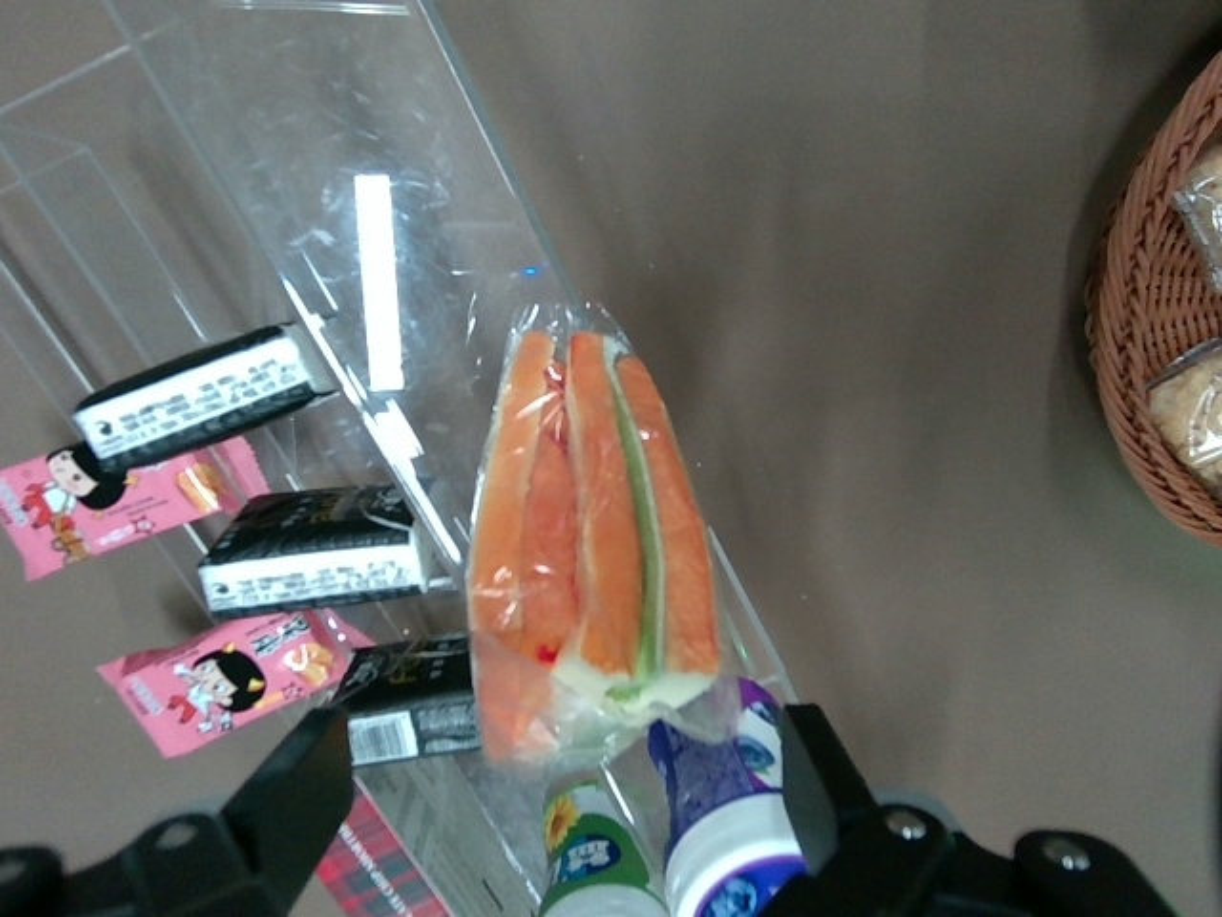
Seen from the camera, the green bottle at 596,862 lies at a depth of 12 inches.
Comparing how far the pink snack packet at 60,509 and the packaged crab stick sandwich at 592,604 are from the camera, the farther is the pink snack packet.
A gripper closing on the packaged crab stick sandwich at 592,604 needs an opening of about 2 inches.
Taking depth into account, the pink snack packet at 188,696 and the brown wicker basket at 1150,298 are 20 inches apart.
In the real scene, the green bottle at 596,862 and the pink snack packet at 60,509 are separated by 11 inches, point to point.
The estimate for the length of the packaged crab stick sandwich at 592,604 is 5 inches.
